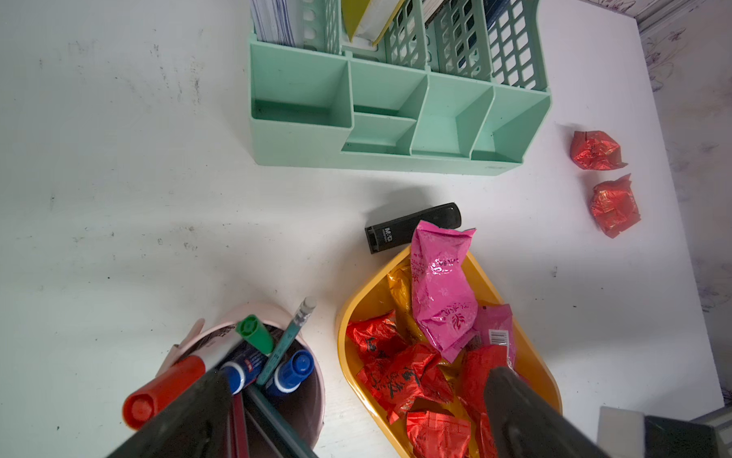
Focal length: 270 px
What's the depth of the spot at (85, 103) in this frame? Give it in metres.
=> 0.247 metres
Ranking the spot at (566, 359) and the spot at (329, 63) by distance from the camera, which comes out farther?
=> The spot at (566, 359)
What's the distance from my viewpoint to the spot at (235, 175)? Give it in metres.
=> 0.280 metres
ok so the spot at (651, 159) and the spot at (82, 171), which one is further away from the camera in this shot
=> The spot at (651, 159)
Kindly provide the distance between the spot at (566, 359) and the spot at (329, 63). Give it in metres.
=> 0.463 metres
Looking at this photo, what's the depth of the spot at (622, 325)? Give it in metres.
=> 0.435 metres
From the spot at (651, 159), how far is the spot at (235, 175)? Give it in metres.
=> 0.723 metres
